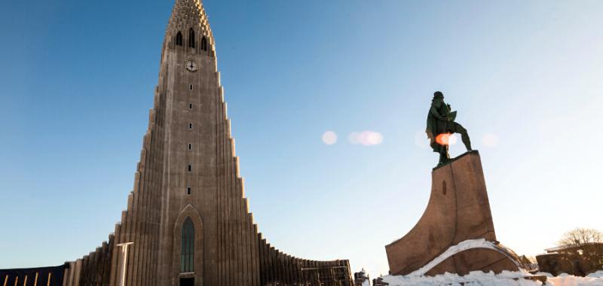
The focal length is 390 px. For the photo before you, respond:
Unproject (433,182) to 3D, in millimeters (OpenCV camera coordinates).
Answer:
(5186, 1551, 15242)

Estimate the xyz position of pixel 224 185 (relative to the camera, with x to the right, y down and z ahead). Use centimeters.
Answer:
(-625, 348, 3178)

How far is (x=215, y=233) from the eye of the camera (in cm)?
2995

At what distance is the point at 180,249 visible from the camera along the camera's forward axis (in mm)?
28703

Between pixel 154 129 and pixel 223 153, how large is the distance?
5.86 metres

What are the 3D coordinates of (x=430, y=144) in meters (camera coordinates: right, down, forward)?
(5.43, 0.08, 16.34)

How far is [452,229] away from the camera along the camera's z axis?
45.6 feet

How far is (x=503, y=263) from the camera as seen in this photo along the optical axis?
11758mm

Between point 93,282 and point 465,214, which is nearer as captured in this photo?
point 465,214

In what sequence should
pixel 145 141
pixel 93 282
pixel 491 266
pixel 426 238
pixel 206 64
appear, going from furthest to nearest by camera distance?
pixel 206 64, pixel 145 141, pixel 93 282, pixel 426 238, pixel 491 266

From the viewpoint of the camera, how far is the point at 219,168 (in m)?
32.4

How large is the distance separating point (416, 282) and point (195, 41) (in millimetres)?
32116

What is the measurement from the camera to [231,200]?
3127 centimetres

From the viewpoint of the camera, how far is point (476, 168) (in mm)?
13797

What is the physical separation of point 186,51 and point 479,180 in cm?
3020

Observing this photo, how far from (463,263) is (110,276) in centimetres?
2267

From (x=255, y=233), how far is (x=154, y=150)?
33.7 feet

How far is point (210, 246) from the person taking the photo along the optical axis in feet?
96.9

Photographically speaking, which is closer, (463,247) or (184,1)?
(463,247)

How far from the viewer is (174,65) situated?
1378 inches

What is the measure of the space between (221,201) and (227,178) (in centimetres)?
194

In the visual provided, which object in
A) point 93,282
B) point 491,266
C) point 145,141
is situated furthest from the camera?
point 145,141

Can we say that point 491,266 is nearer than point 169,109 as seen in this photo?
Yes
